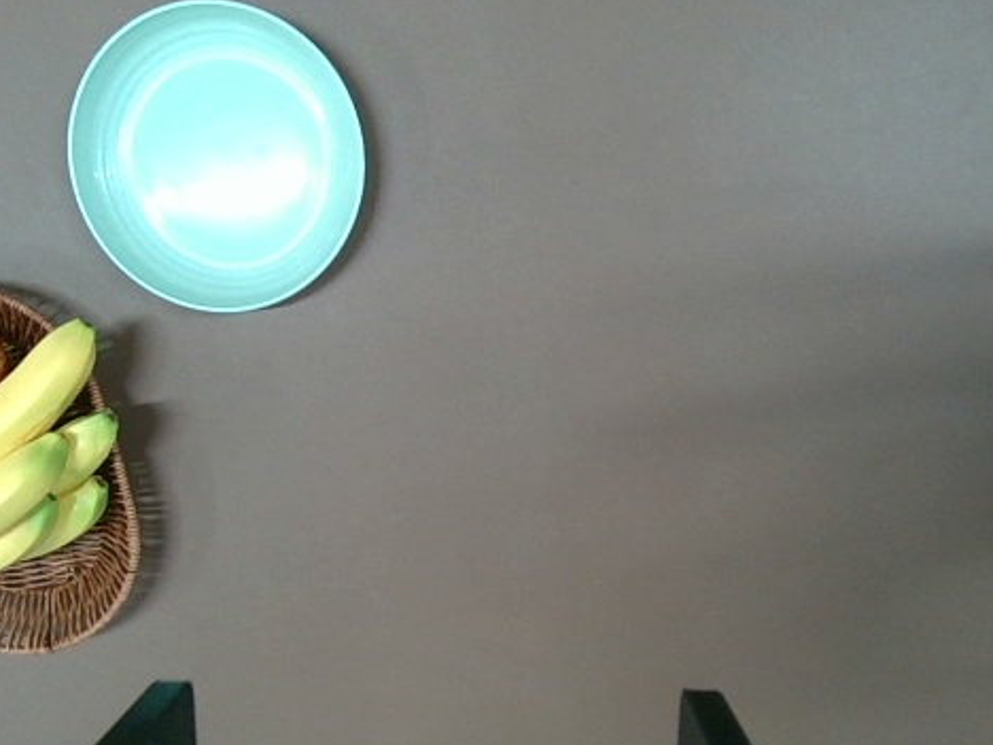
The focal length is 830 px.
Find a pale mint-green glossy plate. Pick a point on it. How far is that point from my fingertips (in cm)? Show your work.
Where the fingertips would meet: pixel (438, 736), depth: about 16.4 cm
Pale mint-green glossy plate: pixel (217, 145), depth: about 55.7 cm
Forward = object depth - fingertip depth = 55.7 - 16.4 = 39.3 cm
Right of the fingertips: about -17.5 cm
Down from the fingertips: about -25.3 cm
Total distance = sqrt(forward^2 + right^2 + down^2) = sqrt(39.3^2 + (-17.5)^2 + (-25.3)^2) = 49.9 cm
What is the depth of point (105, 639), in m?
0.650
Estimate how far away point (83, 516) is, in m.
0.576
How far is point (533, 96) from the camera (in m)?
0.549
